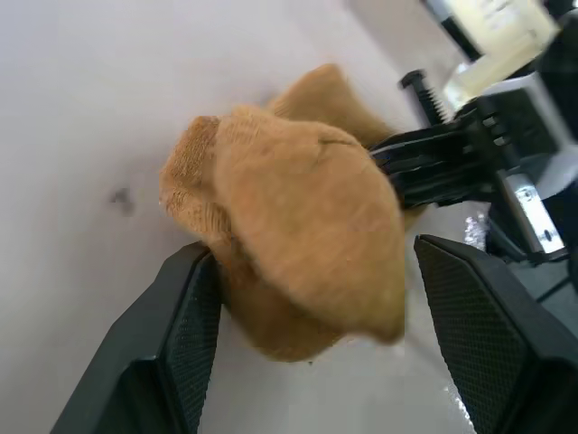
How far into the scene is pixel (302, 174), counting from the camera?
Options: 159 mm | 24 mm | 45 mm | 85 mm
85 mm
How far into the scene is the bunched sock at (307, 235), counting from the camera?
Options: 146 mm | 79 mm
79 mm
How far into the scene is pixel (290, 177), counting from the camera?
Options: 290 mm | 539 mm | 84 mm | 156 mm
84 mm
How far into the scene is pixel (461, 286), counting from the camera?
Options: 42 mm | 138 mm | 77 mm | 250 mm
77 mm
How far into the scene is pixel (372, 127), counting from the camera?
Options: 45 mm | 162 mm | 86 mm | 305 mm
162 mm
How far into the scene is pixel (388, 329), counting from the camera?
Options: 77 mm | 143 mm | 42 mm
77 mm
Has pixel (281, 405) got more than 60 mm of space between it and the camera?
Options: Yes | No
Yes
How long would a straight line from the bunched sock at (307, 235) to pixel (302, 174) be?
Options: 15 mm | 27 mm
15 mm
